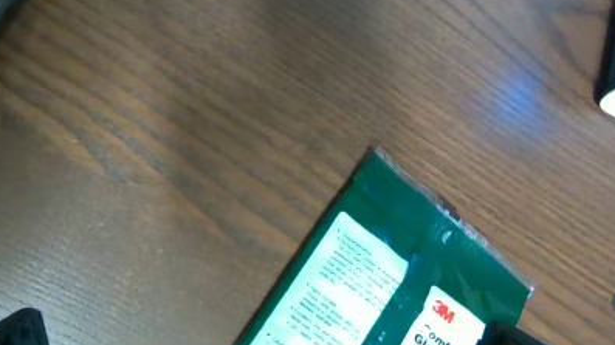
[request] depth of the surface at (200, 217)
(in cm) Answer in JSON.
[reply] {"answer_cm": 27.2}
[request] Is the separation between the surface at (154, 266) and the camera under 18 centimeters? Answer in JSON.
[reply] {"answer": false}
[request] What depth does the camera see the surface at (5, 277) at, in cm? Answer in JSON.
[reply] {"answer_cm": 23.6}
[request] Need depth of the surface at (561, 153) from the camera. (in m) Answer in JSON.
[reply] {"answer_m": 0.362}
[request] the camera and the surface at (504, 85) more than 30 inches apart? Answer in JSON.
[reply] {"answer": false}
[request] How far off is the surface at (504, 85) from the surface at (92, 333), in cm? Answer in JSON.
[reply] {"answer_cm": 29.9}
